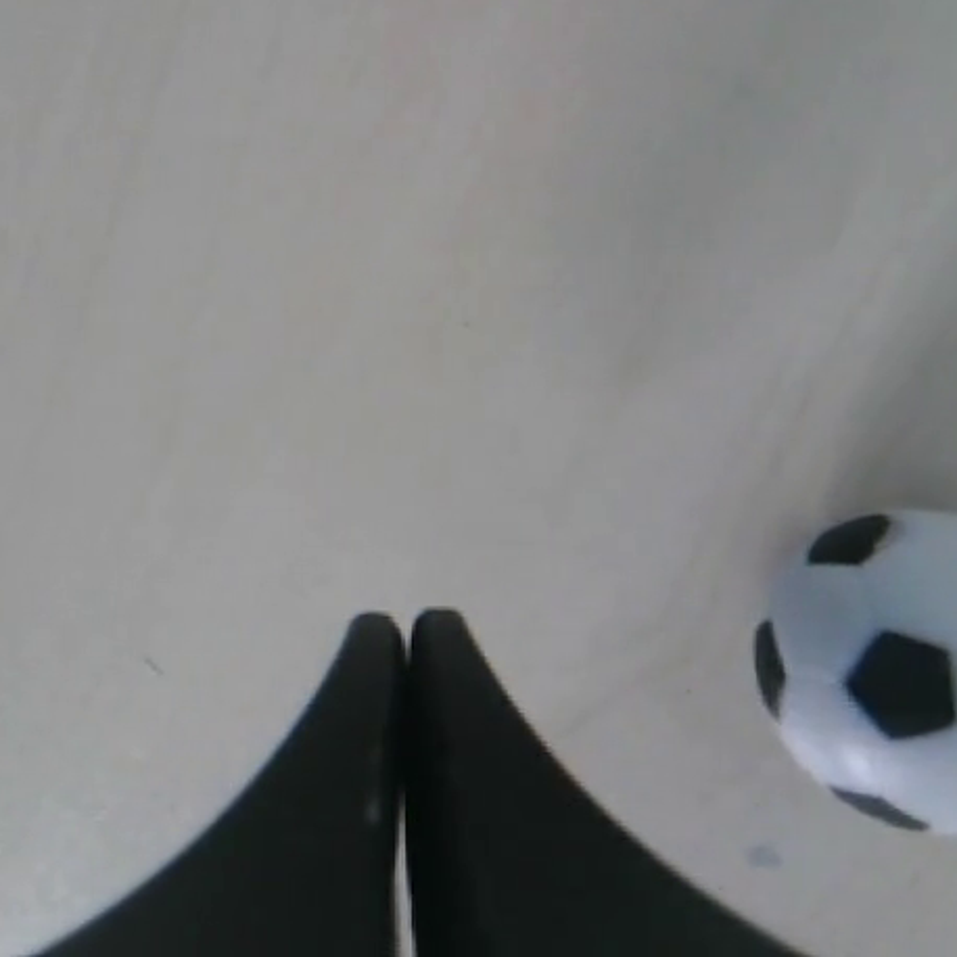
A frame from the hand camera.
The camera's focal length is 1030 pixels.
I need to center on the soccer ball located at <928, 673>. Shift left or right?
right
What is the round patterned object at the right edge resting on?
It is resting on a pale, light grey surface.
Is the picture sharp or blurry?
Somewhat blurry and soft
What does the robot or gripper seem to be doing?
It may be about to pick up the ball, though its closed fingers are not touching it.
